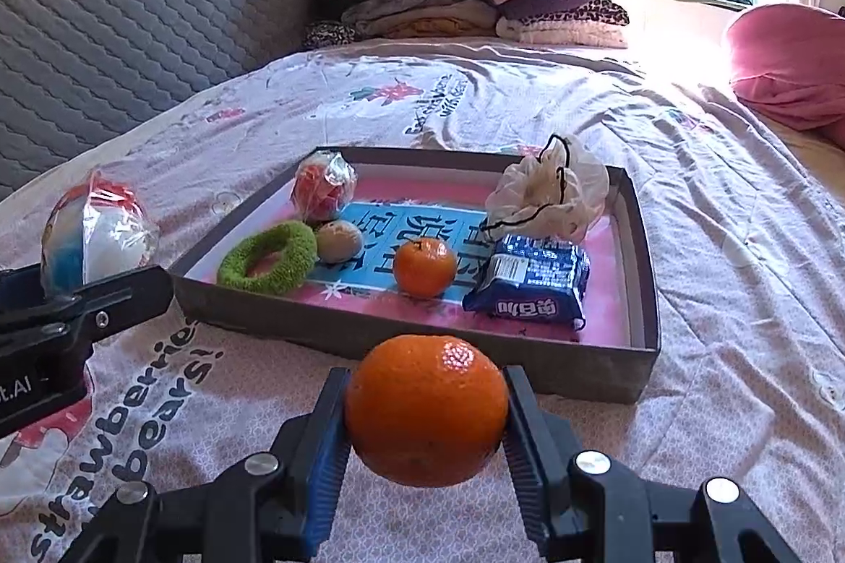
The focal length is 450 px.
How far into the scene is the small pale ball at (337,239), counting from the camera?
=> 29.8 cm
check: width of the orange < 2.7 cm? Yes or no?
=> no
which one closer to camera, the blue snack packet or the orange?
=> the orange
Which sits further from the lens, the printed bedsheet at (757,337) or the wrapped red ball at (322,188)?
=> the wrapped red ball
